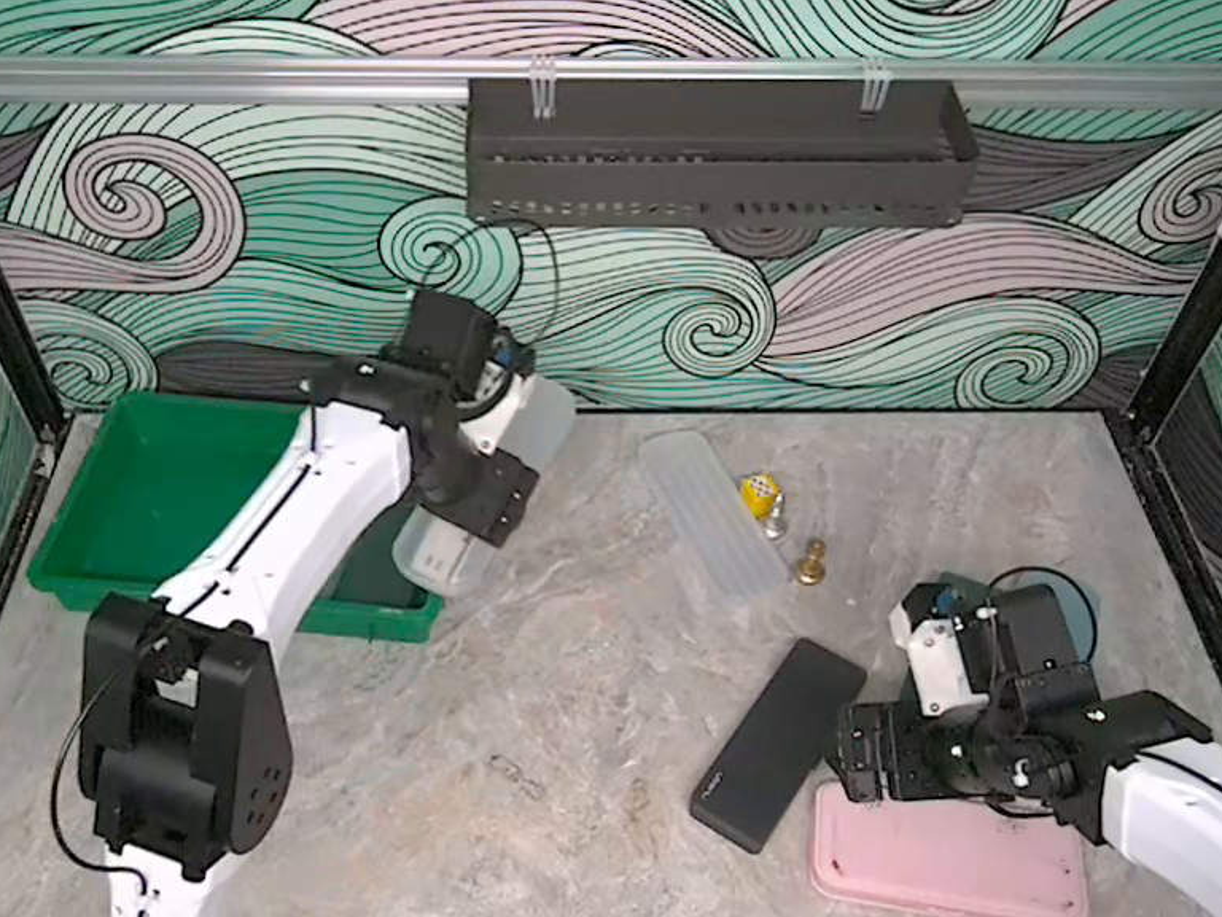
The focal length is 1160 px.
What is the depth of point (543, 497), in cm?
116.8
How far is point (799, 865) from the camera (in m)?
0.92
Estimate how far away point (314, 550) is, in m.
0.62
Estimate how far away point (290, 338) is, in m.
1.23
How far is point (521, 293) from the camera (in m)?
1.18
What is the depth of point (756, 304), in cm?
118.4
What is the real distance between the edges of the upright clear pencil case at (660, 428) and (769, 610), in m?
0.23
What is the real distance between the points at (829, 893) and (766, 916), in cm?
5.2
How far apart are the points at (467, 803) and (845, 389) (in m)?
0.62
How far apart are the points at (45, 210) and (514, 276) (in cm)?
44.7
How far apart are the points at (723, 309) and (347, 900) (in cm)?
67.6
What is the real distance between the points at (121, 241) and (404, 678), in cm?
50.5
